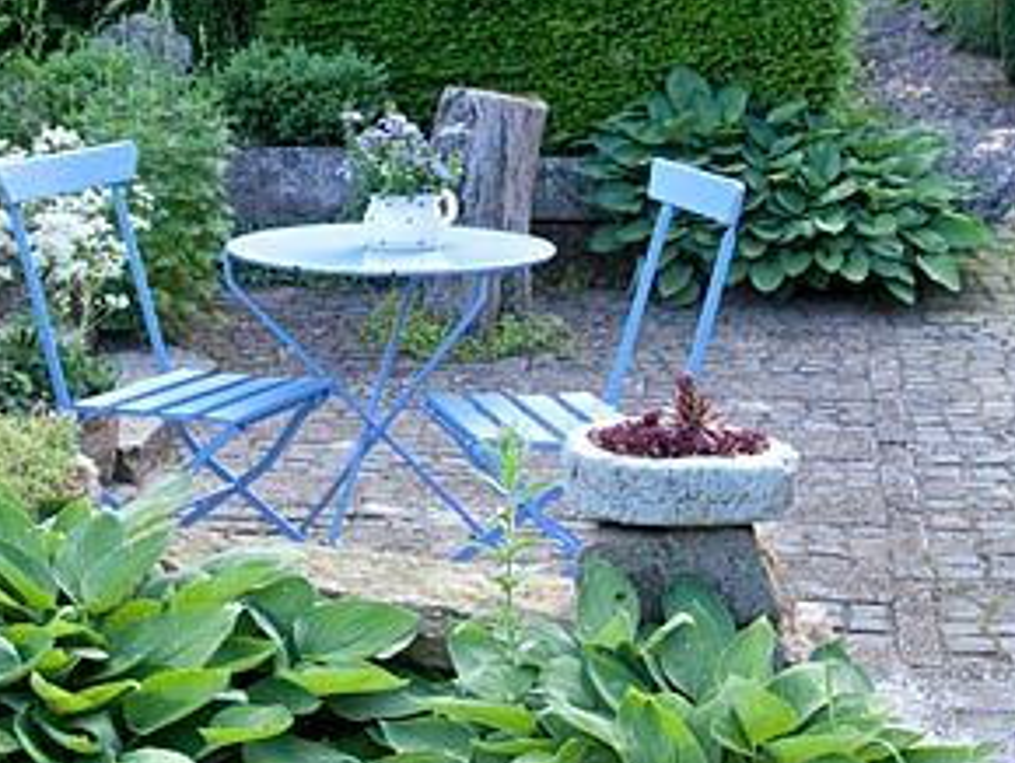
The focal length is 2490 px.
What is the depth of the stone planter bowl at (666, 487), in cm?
417.6
